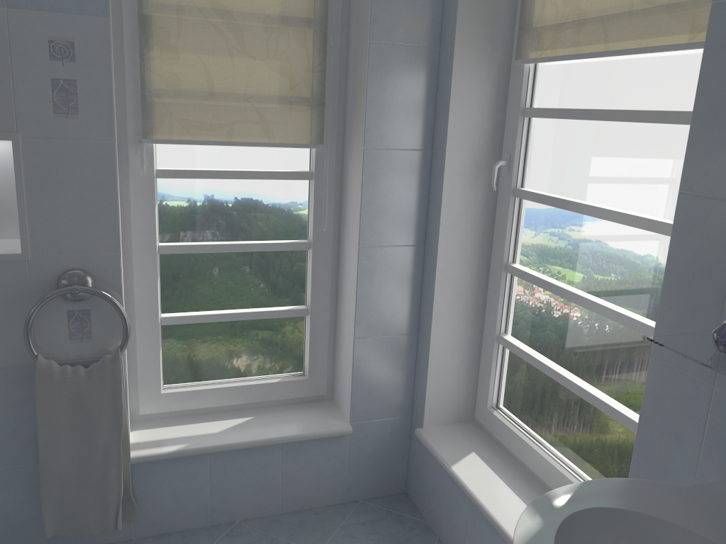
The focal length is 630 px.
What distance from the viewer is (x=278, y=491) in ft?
7.50

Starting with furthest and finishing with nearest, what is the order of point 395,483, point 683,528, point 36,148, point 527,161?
point 395,483
point 527,161
point 36,148
point 683,528

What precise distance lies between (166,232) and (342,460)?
105 cm

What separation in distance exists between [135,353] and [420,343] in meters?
1.01

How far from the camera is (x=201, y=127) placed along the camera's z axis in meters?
2.04

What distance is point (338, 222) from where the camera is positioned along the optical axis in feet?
7.63

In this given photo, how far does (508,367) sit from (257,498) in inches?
39.8

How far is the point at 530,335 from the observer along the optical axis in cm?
202

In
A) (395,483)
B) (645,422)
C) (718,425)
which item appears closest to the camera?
(718,425)

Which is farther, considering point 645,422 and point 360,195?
point 360,195

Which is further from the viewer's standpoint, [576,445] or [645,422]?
[576,445]

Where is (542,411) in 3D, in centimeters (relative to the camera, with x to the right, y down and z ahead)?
(56, 44, 197)

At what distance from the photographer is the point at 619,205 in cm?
163

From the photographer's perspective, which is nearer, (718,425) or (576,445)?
(718,425)

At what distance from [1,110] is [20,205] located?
26cm

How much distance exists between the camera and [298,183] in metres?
2.23

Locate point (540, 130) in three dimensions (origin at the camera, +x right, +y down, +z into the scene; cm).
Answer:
(54, -43, 193)

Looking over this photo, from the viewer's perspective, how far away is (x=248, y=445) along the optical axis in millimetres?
2156

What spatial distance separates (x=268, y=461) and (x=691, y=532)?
5.05ft

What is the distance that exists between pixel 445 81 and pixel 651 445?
1.28m

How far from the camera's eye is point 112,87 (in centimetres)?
177

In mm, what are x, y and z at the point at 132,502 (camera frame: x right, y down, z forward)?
(-756, 756, 2061)

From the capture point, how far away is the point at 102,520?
78.7 inches
